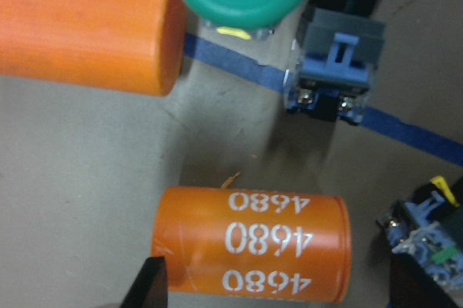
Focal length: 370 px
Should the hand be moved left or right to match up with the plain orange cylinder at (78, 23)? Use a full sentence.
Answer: The side of the gripper that the plain orange cylinder at (78, 23) is on is the left.
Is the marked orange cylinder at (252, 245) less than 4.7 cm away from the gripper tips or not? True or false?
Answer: true
